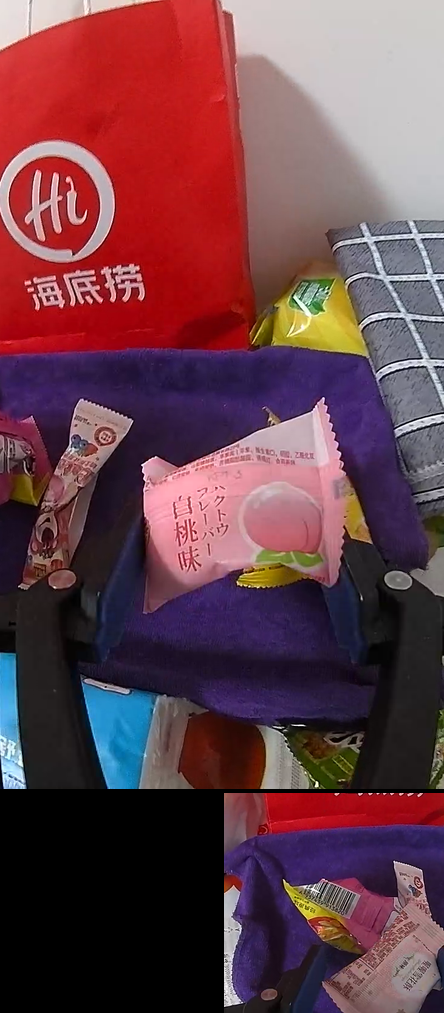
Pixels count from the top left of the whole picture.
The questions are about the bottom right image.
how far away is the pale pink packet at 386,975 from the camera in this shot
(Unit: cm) Roughly 11.4cm.
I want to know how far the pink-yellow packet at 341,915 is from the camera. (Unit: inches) Around 5.8in.
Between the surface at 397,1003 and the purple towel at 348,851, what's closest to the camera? Pretty sure it's the surface at 397,1003.
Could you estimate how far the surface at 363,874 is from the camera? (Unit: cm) I'd estimate 24.4cm.
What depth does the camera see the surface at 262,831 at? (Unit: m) It's 0.254m away.
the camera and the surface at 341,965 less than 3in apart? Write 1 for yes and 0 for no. 0
